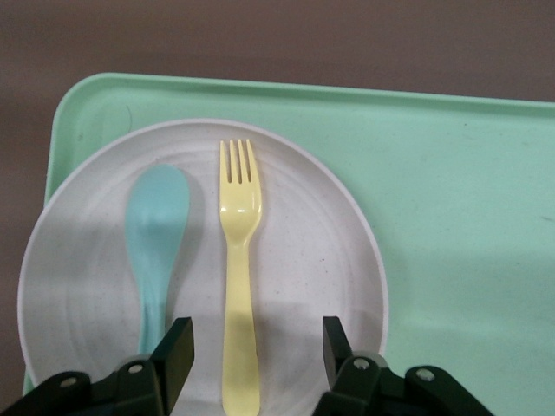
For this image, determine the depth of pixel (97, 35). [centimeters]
Approximately 21.3 cm
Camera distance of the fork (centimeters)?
Approximately 19.0 cm
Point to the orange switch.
This photo doesn't show any orange switch.
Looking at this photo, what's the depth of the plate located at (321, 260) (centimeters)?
Approximately 19.3 cm
